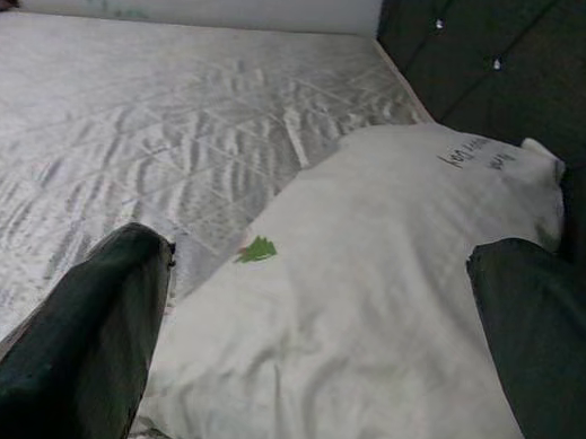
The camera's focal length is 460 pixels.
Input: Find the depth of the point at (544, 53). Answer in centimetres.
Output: approximately 67.9 centimetres
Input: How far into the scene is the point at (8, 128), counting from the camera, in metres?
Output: approximately 0.831 metres
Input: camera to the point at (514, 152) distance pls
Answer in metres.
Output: approximately 0.633 metres
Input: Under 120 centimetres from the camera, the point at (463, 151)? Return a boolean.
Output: true
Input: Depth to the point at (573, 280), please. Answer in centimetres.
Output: approximately 7.8 centimetres
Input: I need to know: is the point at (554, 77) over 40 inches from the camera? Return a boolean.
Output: false
